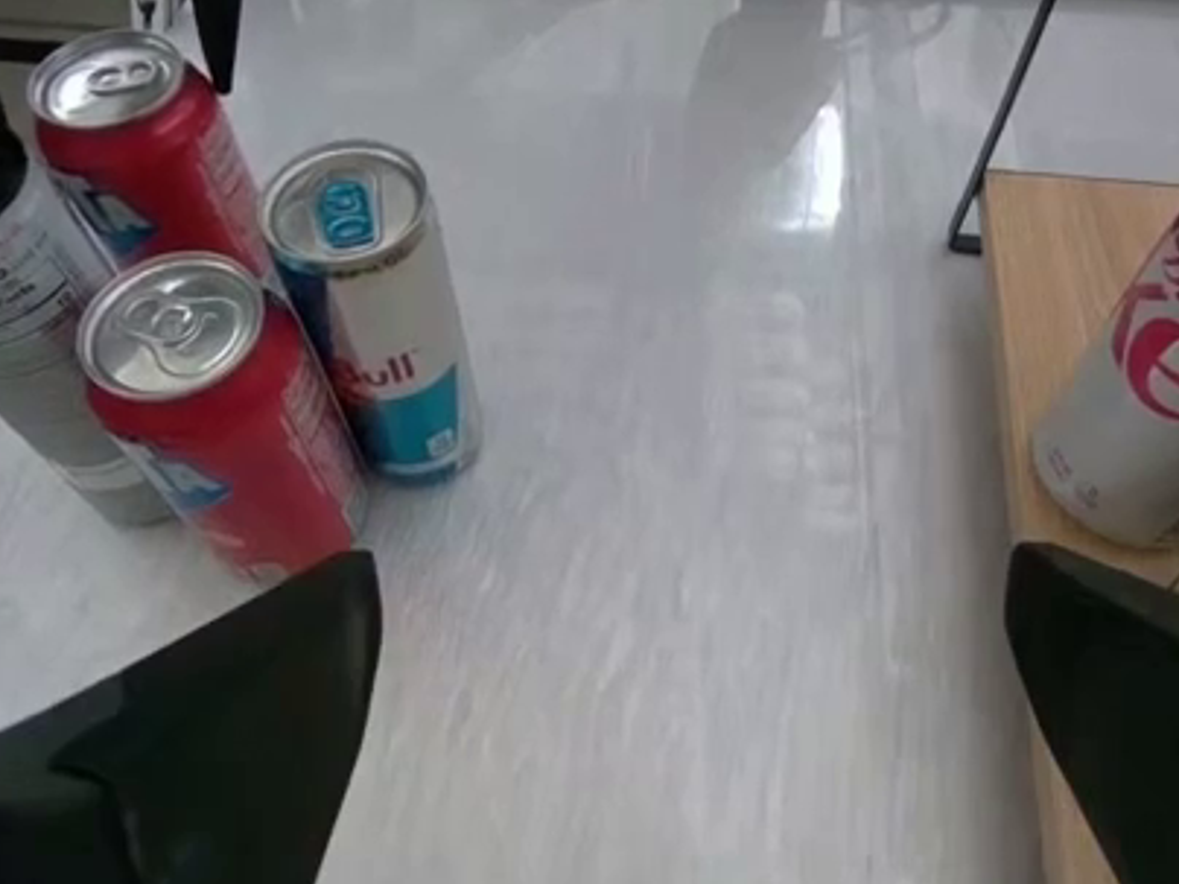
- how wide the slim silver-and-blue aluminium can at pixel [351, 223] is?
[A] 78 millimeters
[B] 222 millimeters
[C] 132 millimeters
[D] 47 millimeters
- D
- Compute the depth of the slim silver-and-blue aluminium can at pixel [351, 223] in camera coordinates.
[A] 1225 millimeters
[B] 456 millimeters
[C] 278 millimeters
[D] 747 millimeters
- C
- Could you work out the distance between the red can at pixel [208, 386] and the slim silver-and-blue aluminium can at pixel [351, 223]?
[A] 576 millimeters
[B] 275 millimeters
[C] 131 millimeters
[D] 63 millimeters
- D
